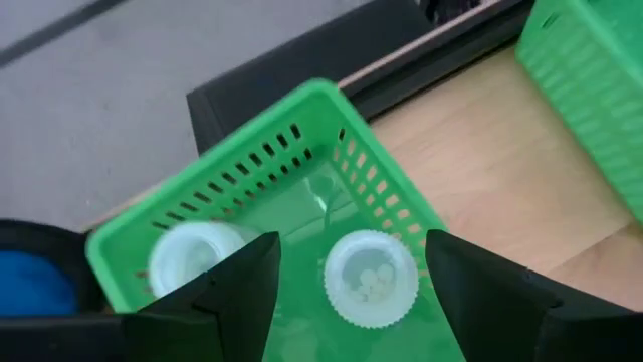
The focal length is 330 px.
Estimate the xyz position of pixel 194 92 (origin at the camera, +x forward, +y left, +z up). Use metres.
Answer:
(0.578, 0.231, 0.165)

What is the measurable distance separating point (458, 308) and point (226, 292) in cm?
6.0

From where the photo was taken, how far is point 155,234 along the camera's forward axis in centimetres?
13.4

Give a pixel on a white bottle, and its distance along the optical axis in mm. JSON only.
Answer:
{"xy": [371, 279], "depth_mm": 106}

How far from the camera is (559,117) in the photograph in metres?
0.169

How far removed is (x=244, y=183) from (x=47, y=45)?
5.040 ft

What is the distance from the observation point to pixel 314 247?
166 millimetres

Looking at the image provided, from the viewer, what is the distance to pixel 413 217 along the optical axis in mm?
121

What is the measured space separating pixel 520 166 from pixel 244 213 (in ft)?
0.480

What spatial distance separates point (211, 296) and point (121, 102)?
4.300 ft

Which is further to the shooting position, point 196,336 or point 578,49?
point 578,49

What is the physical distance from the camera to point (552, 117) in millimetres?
172

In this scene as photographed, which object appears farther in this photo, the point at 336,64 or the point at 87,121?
the point at 87,121

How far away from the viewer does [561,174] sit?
0.167 metres

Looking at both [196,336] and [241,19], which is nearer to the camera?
[196,336]

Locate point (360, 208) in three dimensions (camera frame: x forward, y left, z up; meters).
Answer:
(0.165, -0.018, -0.012)

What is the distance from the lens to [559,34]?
0.138 metres

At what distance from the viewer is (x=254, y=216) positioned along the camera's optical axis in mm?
170
